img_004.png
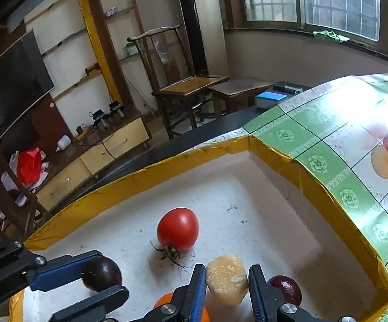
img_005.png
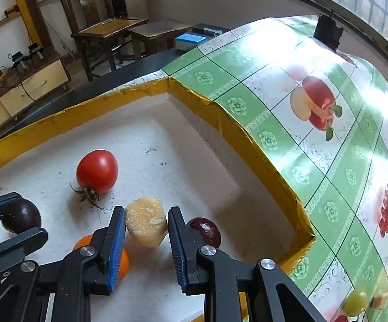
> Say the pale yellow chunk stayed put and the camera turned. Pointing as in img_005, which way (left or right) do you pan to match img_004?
left
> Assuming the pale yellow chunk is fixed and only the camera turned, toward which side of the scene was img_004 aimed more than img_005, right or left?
left
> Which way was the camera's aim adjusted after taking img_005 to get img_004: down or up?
up
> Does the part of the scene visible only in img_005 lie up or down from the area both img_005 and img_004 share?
down
